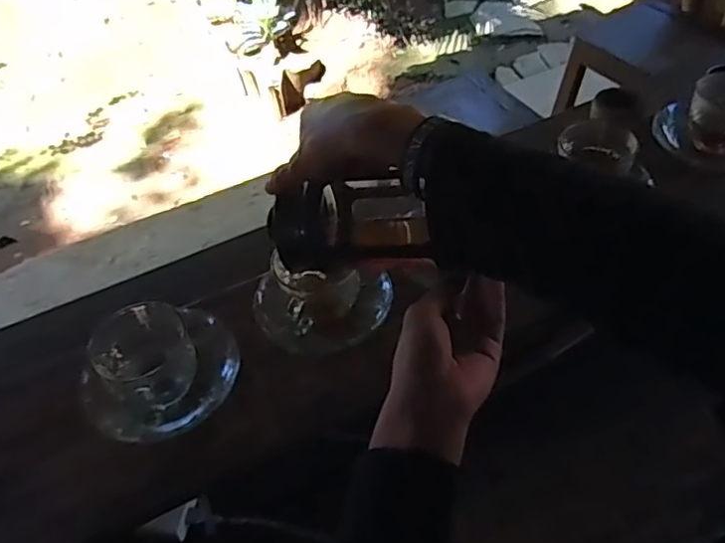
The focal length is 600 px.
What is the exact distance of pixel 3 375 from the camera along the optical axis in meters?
0.815

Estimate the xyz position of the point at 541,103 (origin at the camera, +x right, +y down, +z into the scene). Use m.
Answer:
(0.824, -0.772, 2.718)

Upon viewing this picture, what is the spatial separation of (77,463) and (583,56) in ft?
4.649

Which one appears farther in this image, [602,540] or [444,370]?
[602,540]

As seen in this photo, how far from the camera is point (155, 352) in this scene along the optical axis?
22.19 inches

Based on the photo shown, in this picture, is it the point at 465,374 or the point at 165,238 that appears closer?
the point at 465,374

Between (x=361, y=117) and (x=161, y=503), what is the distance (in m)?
0.463

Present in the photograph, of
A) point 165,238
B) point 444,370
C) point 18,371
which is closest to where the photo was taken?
point 444,370

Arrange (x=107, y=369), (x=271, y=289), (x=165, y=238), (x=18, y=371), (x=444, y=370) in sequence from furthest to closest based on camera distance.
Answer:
(x=165, y=238)
(x=18, y=371)
(x=271, y=289)
(x=107, y=369)
(x=444, y=370)

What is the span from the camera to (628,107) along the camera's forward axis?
0.946 m

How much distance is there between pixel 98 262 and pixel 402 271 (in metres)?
1.906

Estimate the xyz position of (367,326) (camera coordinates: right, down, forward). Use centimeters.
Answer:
(0.5, 5.2, 57.5)

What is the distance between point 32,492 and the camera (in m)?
0.557

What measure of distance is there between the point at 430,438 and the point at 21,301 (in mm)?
2120

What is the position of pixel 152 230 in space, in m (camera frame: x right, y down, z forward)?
(-0.796, -0.159, 2.312)

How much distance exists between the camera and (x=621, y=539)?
55.9 centimetres

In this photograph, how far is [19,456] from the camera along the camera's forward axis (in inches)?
23.70

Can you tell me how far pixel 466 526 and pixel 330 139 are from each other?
1.335ft

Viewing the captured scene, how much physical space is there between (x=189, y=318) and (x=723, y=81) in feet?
2.100

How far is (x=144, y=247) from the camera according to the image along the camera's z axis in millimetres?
2267

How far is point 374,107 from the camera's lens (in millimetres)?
383

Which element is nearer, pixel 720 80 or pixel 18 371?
pixel 720 80

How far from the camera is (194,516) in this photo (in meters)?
0.638
